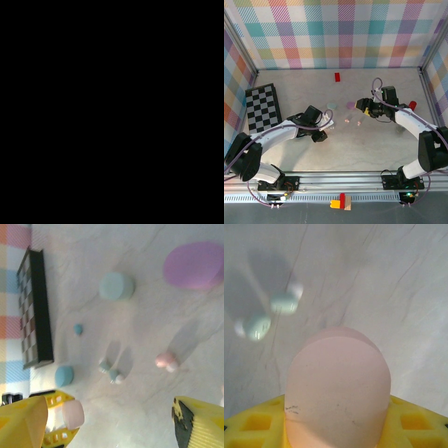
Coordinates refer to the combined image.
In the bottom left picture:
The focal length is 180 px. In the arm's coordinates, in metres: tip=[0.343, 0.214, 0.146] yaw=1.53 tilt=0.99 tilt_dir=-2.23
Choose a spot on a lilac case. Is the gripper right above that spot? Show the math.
Lilac case: pixel (197, 265)
Where the gripper would land: (218, 376)
Offset right in the picture ≈ -0.002 m
Offset up in the picture ≈ 0.102 m
Picture right, in the arm's axes = (cos(yaw), sin(yaw)) = (cos(1.53), sin(1.53)) = (0.041, 0.999)
Picture up, in the arm's axes = (-sin(yaw), cos(yaw)) = (-0.999, 0.041)
Move = offset right × picture right + offset up × picture up = -0.002 × (0.041, 0.999) + 0.102 × (-0.999, 0.041) = (-0.102, 0.002) m
Target = tip + move = (0.343, 0.214) + (-0.102, 0.002) = (0.241, 0.216) m
Distance to move = √((-0.102)² + 0.002²) = 0.102 m
Lined up (within 0.02 m)? 0.102 ≥ 0.02, so no
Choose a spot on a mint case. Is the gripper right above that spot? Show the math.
Mint case: pixel (116, 286)
Where the gripper would land: (218, 376)
Offset right in the picture ≈ -0.116 m
Offset up in the picture ≈ 0.113 m
Picture right, in the arm's axes = (cos(yaw), sin(yaw)) = (cos(1.53), sin(1.53)) = (0.041, 0.999)
Picture up, in the arm's axes = (-sin(yaw), cos(yaw)) = (-0.999, 0.041)
Move = offset right × picture right + offset up × picture up = -0.116 × (0.041, 0.999) + 0.113 × (-0.999, 0.041) = (-0.118, -0.111) m
Target = tip + move = (0.343, 0.214) + (-0.118, -0.111) = (0.225, 0.103) m
Distance to move = √((-0.118)² + (-0.111)²) = 0.162 m
Lined up (within 0.02 m)? 0.162 ≥ 0.02, so no
